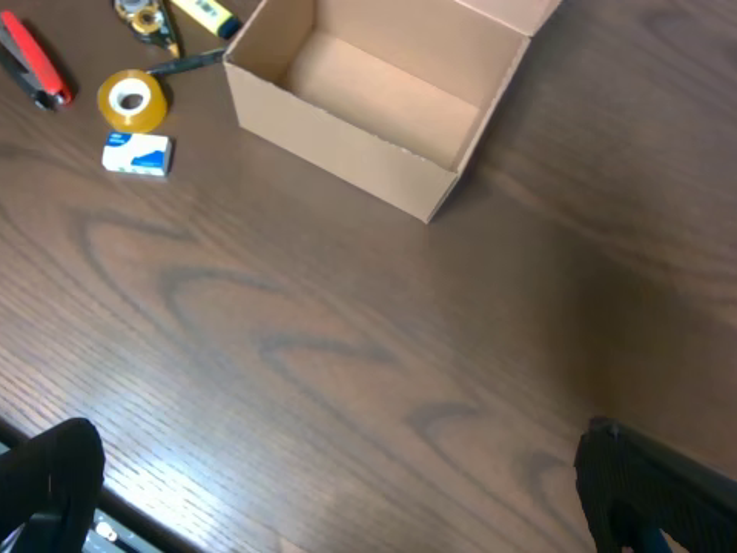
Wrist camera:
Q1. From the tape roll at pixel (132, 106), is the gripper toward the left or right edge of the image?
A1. Right

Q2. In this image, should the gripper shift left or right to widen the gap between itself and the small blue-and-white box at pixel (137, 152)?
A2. Right

